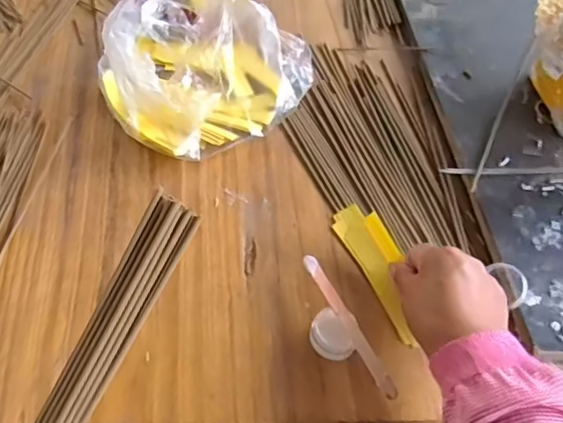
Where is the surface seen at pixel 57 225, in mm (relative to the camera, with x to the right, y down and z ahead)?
(-215, 14, 499)

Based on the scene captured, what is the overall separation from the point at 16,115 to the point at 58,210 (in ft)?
0.441

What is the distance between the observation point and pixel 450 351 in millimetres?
375

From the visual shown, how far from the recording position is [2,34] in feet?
2.067

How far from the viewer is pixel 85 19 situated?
2.177ft

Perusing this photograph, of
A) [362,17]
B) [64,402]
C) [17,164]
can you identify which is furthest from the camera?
[362,17]

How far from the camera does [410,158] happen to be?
0.570 metres

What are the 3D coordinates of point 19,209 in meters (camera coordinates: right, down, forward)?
(-0.253, -0.001, 0.495)

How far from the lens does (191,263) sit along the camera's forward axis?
48.3cm

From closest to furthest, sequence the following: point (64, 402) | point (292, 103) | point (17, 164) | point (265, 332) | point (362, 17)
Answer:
point (64, 402)
point (265, 332)
point (17, 164)
point (292, 103)
point (362, 17)

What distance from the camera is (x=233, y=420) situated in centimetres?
42.2

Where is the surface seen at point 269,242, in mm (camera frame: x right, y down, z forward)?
(-13, 28, 506)

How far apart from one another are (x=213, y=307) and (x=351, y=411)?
0.433 ft

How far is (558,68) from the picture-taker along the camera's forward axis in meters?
0.557

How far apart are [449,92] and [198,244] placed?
0.322 metres

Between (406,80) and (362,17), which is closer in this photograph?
(406,80)

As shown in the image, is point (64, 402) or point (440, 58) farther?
point (440, 58)

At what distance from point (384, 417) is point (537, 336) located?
0.137m

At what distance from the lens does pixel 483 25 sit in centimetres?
68.3

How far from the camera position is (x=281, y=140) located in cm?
57.4

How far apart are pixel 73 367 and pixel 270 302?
250mm

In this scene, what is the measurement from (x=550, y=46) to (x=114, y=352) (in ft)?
1.709

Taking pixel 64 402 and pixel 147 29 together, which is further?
pixel 147 29
